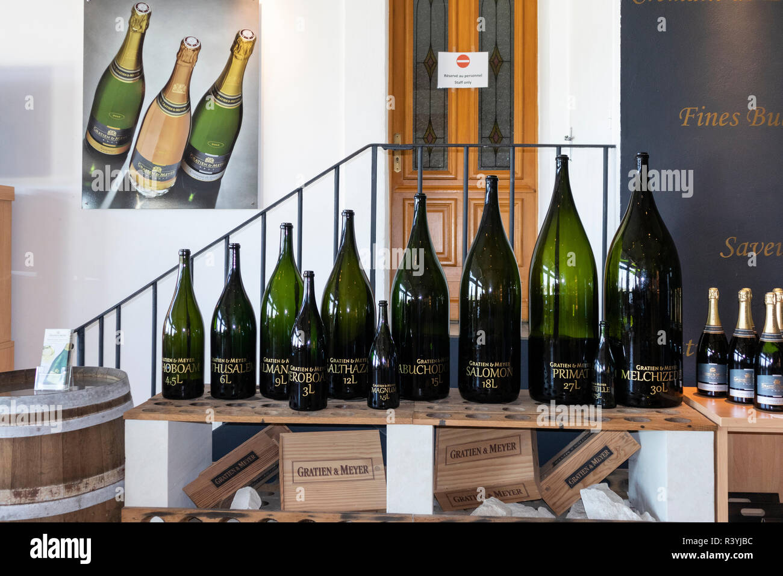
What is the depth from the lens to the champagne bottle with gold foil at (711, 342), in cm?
113.2
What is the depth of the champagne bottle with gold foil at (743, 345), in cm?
105.1
